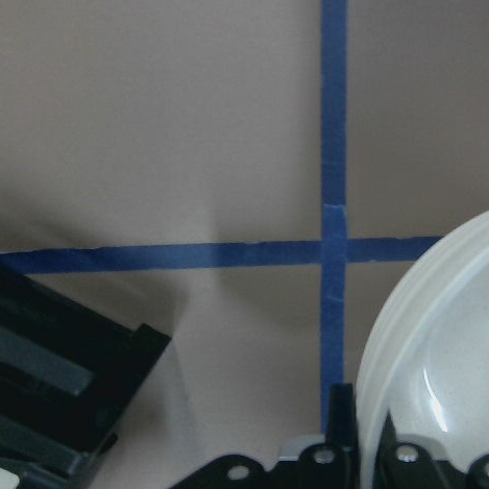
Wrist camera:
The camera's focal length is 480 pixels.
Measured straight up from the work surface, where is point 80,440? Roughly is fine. It's 7 cm up.
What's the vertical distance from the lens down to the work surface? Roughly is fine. The camera is at 19 cm.
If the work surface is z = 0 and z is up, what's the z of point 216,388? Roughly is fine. It's 0 cm up.
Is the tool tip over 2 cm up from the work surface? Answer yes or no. yes
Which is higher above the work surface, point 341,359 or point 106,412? Point 106,412 is higher.
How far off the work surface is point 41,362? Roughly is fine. It's 4 cm up.
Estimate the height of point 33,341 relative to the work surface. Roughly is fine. Its height is 4 cm.
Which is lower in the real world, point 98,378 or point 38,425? It's point 98,378.
